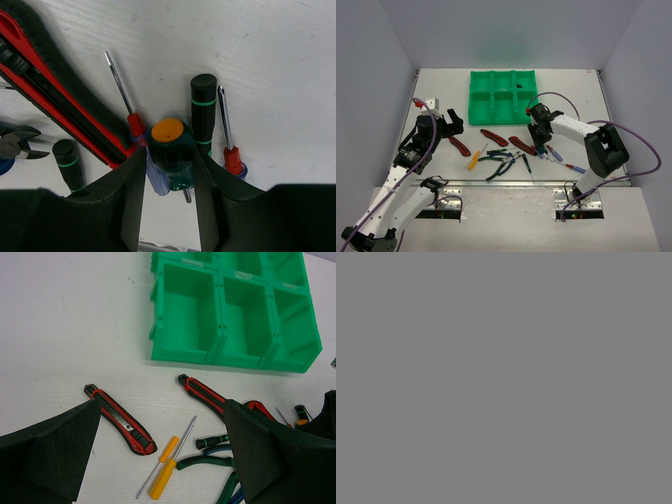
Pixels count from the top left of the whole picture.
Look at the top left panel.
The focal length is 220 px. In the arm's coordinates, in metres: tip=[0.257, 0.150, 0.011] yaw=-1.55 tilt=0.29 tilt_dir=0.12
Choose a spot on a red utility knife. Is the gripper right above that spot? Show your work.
Red utility knife: pixel (49, 79)
Spot straight below the gripper: (168, 152)
Gap right in the image ≈ -0.071 m
Gap up in the image ≈ 0.048 m
Image right, in the arm's axes = (cos(yaw), sin(yaw)) = (cos(-1.55), sin(-1.55)) = (0.021, -1.000)
Image up, in the arm's axes = (-sin(yaw), cos(yaw)) = (1.000, 0.021)
Move = gap right * image right + gap up * image up = -0.071 * (0.021, -1.000) + 0.048 * (1.000, 0.021) = (0.047, 0.072) m
Target = tip + move = (0.257, 0.150) + (0.047, 0.072) = (0.304, 0.222) m
Length of the move = sqrt(0.047^2 + 0.072^2) = 0.086 m
Lined up (within 0.02 m)? 0.086 >= 0.02, so no
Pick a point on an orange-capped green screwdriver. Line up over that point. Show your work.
Orange-capped green screwdriver: pixel (167, 134)
Spot straight below the gripper: (168, 152)
Gap right in the image ≈ -0.001 m
Gap up in the image ≈ 0.013 m
Image right, in the arm's axes = (cos(yaw), sin(yaw)) = (cos(-1.55), sin(-1.55)) = (0.021, -1.000)
Image up, in the arm's axes = (-sin(yaw), cos(yaw)) = (1.000, 0.021)
Move = gap right * image right + gap up * image up = -0.001 * (0.021, -1.000) + 0.013 * (1.000, 0.021) = (0.013, 0.001) m
Target = tip + move = (0.257, 0.150) + (0.013, 0.001) = (0.270, 0.151) m
Length of the move = sqrt(0.013^2 + 0.001^2) = 0.013 m
Lined up to begin with (within 0.02 m)? 0.013 < 0.02, so yes
